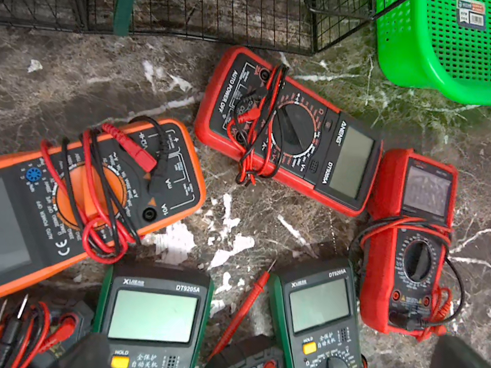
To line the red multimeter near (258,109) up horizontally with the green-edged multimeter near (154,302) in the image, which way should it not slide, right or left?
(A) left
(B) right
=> (B) right
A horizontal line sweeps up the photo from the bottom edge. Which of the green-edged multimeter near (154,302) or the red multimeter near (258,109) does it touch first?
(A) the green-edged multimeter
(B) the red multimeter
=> (A) the green-edged multimeter
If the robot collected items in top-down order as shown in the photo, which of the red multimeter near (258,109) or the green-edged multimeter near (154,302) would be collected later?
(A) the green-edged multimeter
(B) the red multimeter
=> (A) the green-edged multimeter
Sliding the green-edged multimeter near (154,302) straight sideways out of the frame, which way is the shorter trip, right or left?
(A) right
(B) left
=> (B) left
